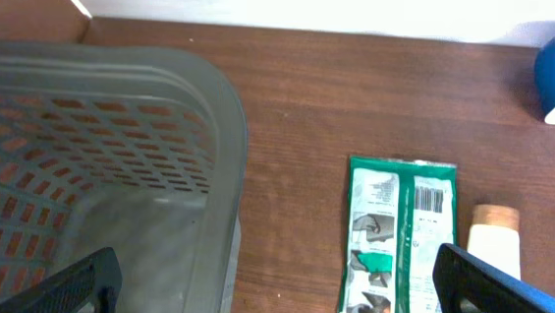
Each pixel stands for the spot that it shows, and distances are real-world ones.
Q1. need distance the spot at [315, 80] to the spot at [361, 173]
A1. 6.9 in

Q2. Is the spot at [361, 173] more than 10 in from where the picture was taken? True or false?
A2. True

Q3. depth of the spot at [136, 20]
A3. 23.3 in

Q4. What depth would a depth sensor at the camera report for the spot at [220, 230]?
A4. 5.9 in

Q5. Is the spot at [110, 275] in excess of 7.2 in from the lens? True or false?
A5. False

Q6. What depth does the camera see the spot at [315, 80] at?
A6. 20.4 in

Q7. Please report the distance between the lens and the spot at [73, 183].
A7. 16.9 in

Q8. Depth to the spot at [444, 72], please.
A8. 20.0 in

